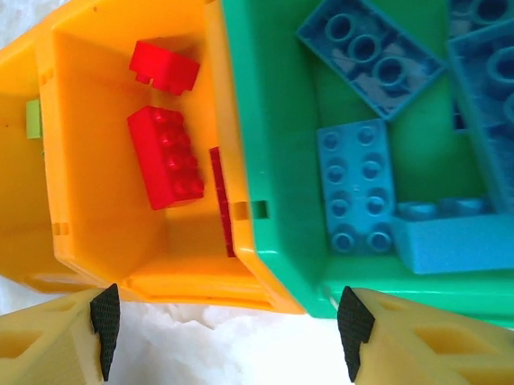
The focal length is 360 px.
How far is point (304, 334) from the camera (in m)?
0.21
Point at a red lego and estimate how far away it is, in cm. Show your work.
Pixel: (168, 163)
Endpoints: (152, 106), (179, 203)
Apparent size = √((179 − 152)² + (203 − 106)²) = 101 px
Physical size ≈ 6.4 cm
Distance = focal length × physical size / apparent size = 360 × 6.4 / 101 = 22.8 cm
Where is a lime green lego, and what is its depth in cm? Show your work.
Pixel: (33, 105)
Endpoints: (34, 100), (34, 138)
Apparent size = 138 − 100 = 38 px
Physical size ≈ 3.1 cm
Distance = focal length × physical size / apparent size = 360 × 3.1 / 38 = 29.4 cm
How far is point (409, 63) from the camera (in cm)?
15.5
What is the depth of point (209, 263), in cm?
20.4
